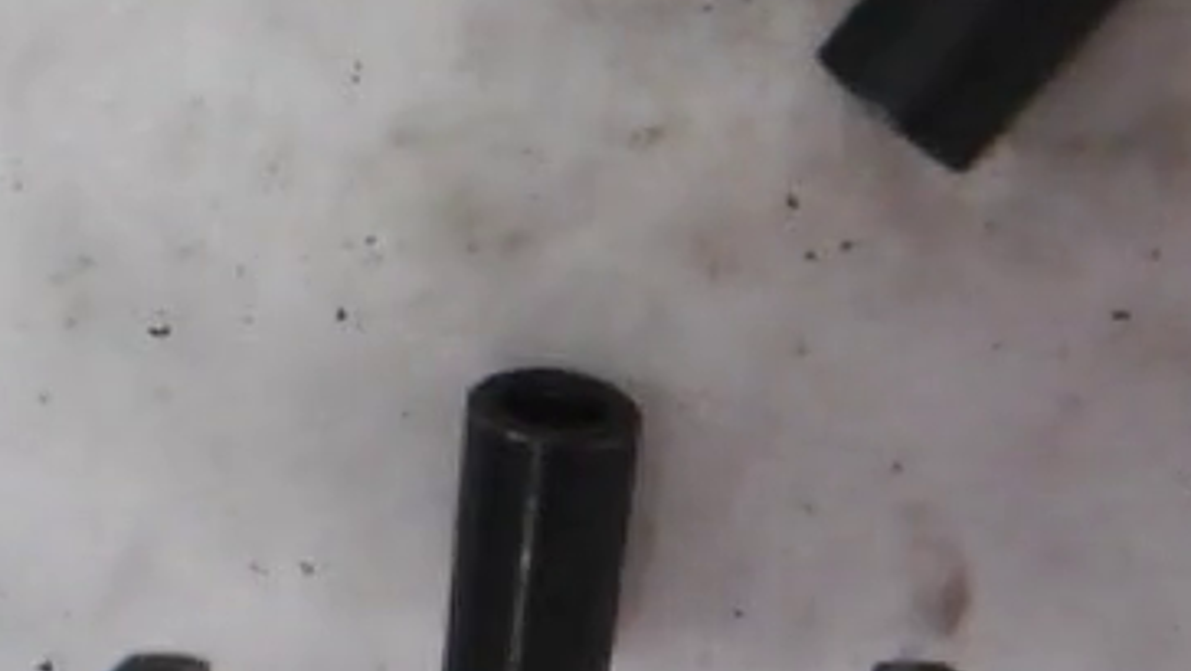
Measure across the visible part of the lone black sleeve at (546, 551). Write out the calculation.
Actual size ~ 1.7 cm
Edge pixels: (452, 544), (622, 558)
Apparent size = sqrt((622 - 452)**2 + (558 - 544)**2) = 171 px
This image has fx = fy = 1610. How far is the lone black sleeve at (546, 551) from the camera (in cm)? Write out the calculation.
Distance from the camera = focal length * actual size / apparent size = 1610 * 1.7 / 171 = 16.0 cm
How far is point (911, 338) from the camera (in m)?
0.17
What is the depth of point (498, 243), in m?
0.16
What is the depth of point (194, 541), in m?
0.18
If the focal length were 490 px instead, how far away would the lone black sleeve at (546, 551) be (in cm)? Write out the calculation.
Distance from the camera = focal length * actual size / apparent size = 490 * 1.7 / 171 = 4.9 cm
